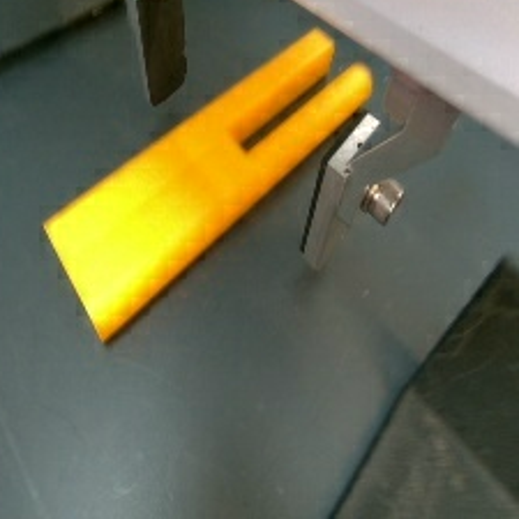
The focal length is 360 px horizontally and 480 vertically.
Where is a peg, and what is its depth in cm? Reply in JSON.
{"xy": [250, 118], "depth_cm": 16.0}
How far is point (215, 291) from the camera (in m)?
0.135
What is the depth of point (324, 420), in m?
0.116
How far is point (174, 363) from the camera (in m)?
0.123
